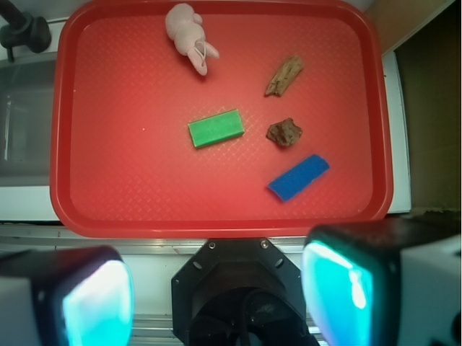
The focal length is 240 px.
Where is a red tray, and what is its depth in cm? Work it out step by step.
Position in the image: (109, 195)
Edge pixels: (53, 119), (387, 119)
Size in pixels = 387 - 53 = 334 px
Physical size ≈ 41.8 cm
Depth = focal length × physical size / size in pixels = 240 × 41.8 / 334 = 30.0 cm
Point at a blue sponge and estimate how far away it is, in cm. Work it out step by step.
Position in the image: (299, 178)
Edge pixels: (275, 194), (325, 161)
Size in pixels = √((325 - 275)² + (194 - 161)²) = 60 px
Physical size ≈ 7.7 cm
Depth = focal length × physical size / size in pixels = 240 × 7.7 / 60 = 30.8 cm
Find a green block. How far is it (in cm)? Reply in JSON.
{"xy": [215, 129], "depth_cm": 29.1}
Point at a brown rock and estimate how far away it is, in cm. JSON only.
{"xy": [285, 132], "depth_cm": 27.5}
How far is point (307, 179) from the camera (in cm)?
28.9
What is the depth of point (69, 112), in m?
0.293
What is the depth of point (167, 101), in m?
0.300
